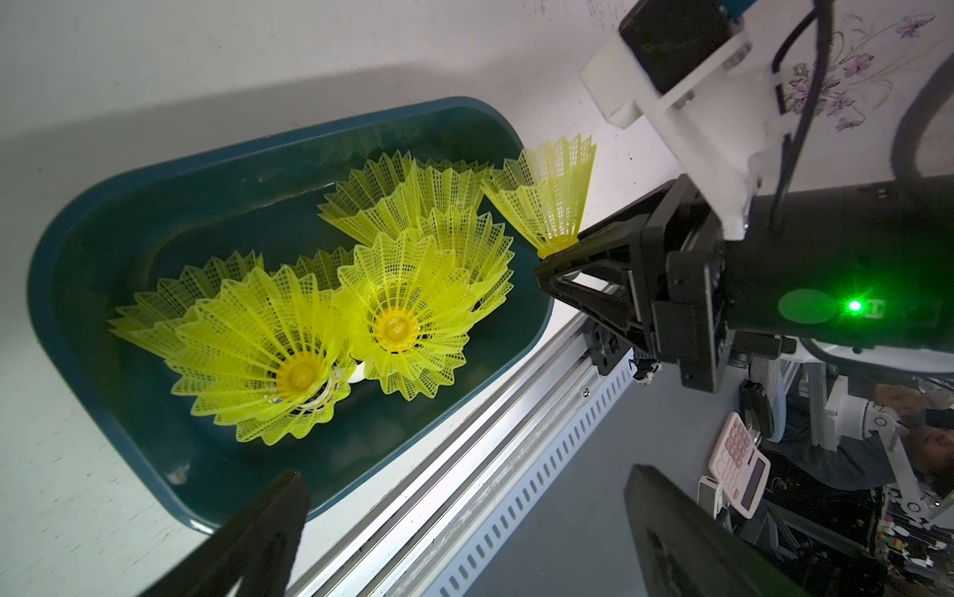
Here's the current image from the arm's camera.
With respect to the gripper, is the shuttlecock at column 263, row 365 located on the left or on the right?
left

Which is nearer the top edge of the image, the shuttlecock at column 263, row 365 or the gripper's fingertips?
The shuttlecock at column 263, row 365

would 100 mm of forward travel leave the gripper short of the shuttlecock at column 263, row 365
No

